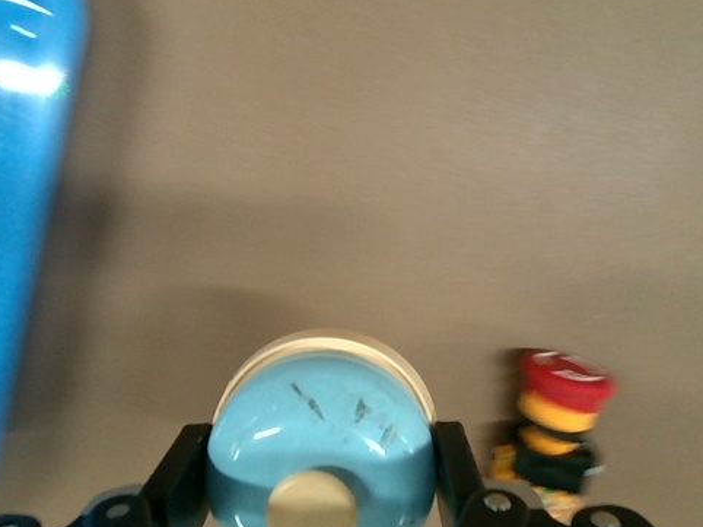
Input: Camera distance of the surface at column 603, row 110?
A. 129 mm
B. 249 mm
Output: B
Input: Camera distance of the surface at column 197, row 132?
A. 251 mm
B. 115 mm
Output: A
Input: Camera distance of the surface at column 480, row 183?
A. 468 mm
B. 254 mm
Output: B
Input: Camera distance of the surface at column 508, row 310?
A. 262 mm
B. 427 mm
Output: A
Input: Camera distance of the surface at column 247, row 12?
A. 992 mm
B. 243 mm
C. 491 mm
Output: B
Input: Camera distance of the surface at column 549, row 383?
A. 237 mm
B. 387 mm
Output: A
